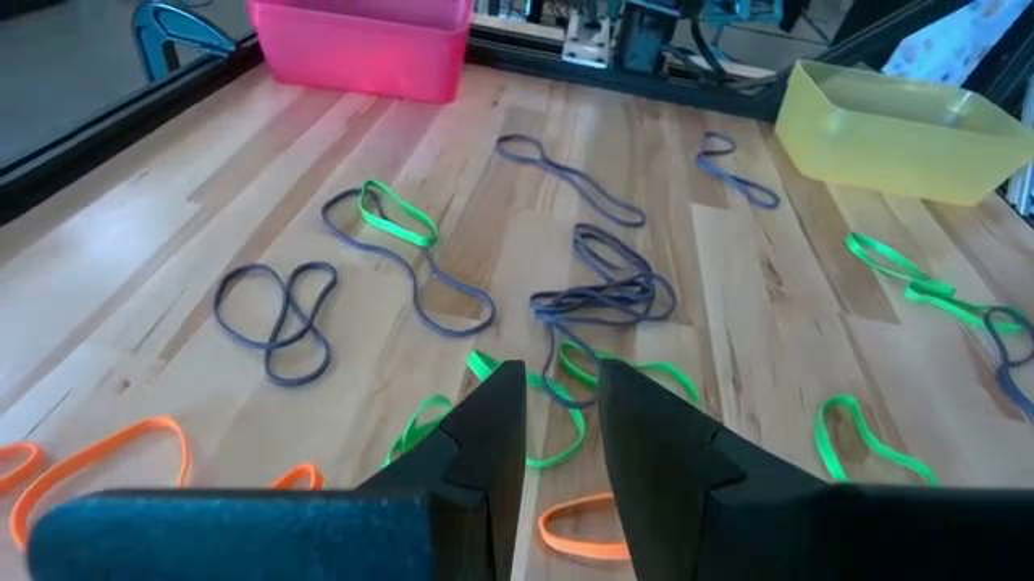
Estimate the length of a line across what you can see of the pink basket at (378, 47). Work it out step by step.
Actual span ≈ 17.1 cm
Opposite edges: (264, 50), (464, 50)
Span in pixels = 464 − 264 = 200 px
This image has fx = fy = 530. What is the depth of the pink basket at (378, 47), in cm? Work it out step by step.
Distance from the camera = focal length × actual span / span in pixels = 530 × 17.1 / 200 = 45.3 cm
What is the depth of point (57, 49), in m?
2.376
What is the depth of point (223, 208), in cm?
32.8
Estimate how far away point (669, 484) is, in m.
0.069
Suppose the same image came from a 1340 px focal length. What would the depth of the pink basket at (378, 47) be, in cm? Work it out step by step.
Distance from the camera = focal length × actual span / span in pixels = 1340 × 17.1 / 200 = 114.6 cm
